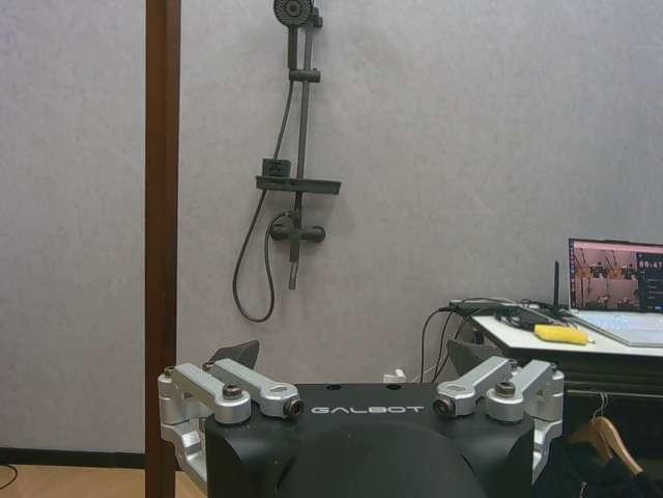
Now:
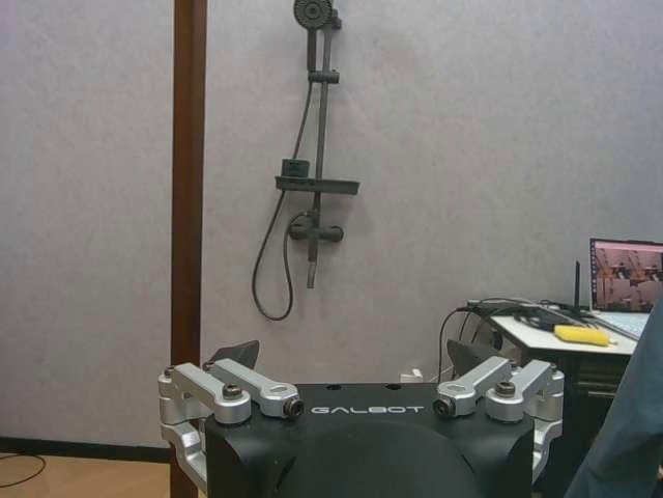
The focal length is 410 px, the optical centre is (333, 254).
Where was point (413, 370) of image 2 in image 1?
[396, 371]
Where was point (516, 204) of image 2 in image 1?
[497, 205]
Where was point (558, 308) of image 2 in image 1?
[538, 307]
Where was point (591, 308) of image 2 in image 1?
[569, 307]
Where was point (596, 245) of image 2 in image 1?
[574, 245]
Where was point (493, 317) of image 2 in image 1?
[474, 317]
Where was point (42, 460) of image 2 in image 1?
[15, 469]
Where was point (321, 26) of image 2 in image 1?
[302, 24]
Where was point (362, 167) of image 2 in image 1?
[343, 167]
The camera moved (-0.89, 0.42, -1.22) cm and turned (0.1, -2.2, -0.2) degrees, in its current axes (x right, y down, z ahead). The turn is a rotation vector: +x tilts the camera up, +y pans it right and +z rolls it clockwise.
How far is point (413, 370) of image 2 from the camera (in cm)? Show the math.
Match in image 1: (396, 371)
Lens distortion: small
With the camera's turn undone = (396, 371) rotated by (-0.1, 2.2, 0.2) degrees = (412, 373)
Shift in y = 373 − 370 = 3 px, too small to triangulate
Depth ≈ 151.0 cm
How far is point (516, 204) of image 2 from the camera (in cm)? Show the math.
Match in image 1: (497, 205)
Lens distortion: small
With the camera's turn undone = (497, 205) rotated by (-0.1, 2.2, 0.2) degrees = (516, 206)
Shift in y = 206 − 204 = 2 px, too small to triangulate
Depth ≈ 144.6 cm
